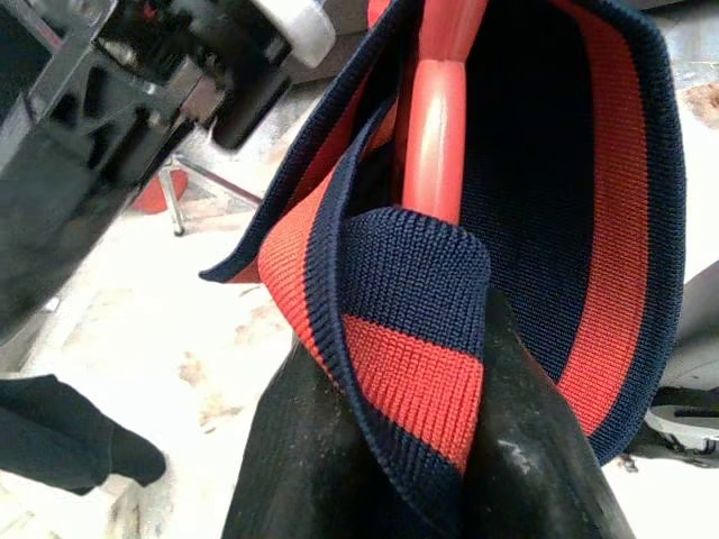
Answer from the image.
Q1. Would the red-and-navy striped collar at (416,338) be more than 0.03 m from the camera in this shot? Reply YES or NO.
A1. YES

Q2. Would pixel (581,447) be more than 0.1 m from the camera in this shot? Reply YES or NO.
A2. NO

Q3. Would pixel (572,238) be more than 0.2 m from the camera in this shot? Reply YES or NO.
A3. NO

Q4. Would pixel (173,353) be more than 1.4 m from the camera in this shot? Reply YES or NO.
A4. NO

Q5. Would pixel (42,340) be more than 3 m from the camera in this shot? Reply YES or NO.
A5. NO

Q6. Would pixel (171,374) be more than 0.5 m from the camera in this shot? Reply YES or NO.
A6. YES

